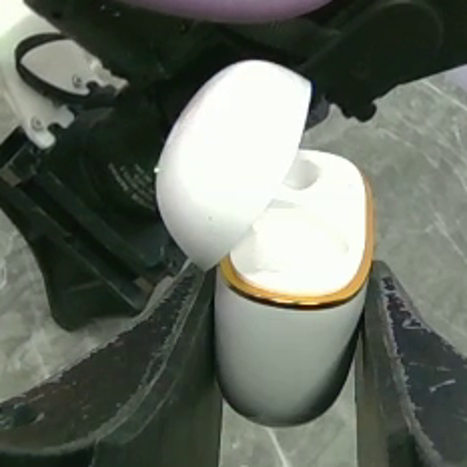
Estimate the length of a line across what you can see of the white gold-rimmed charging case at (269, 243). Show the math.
True span ≈ 2.9 cm
Opposite edges: (200, 267), (371, 208)
Apparent span = √((371 − 200)² + (267 − 208)²) = 181 px
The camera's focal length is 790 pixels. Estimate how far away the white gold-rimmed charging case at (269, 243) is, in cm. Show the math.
Distance = focal length × true span / apparent span = 790 × 2.9 / 181 = 12.7 cm
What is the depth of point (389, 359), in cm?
9.5
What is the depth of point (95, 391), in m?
0.08
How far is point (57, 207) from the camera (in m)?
0.35
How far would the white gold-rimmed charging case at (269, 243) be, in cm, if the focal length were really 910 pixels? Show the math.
Distance = focal length × true span / apparent span = 910 × 2.9 / 181 = 14.6 cm
